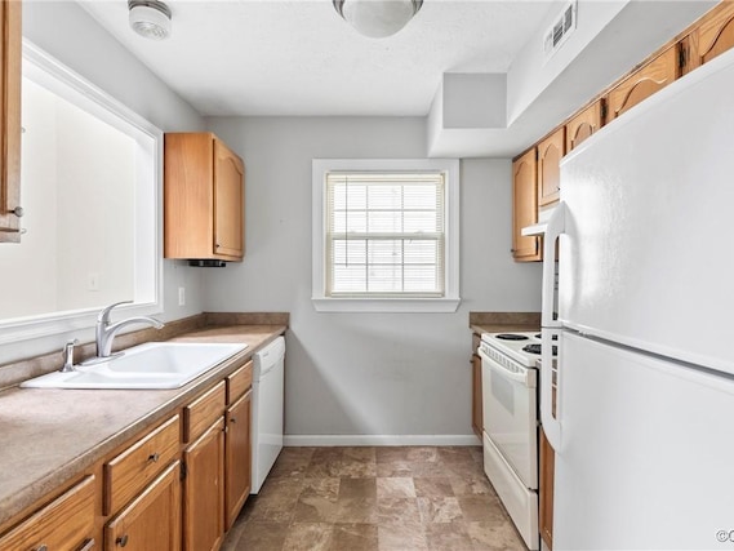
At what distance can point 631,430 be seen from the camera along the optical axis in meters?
0.74

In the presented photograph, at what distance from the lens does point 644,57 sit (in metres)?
1.51

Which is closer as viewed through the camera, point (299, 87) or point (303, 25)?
point (303, 25)

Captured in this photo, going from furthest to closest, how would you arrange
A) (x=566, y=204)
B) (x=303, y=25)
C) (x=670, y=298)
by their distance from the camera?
(x=303, y=25) → (x=566, y=204) → (x=670, y=298)

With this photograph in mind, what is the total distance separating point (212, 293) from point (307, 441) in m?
1.32

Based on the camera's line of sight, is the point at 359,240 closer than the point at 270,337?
No

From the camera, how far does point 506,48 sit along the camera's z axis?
2.13 m

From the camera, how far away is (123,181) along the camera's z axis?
254cm

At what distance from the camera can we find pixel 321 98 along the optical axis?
280 cm

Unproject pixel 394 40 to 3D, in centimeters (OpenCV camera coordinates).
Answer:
(14, -118, 208)

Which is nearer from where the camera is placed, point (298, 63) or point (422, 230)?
point (298, 63)

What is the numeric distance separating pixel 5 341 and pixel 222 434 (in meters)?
0.87

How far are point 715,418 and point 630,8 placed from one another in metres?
1.26

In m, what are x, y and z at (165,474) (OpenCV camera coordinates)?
(-0.66, 0.65, 1.39)

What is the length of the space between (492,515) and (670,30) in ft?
7.57

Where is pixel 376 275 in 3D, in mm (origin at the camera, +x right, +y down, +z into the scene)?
(72, 0, 3183)

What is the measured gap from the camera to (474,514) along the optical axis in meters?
2.23

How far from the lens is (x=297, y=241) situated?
3.14 m

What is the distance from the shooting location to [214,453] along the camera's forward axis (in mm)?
1806

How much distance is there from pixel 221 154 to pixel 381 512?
2314mm

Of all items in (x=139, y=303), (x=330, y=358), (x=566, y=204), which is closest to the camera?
(x=566, y=204)

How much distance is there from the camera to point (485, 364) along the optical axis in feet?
8.18

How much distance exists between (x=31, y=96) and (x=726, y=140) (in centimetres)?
321
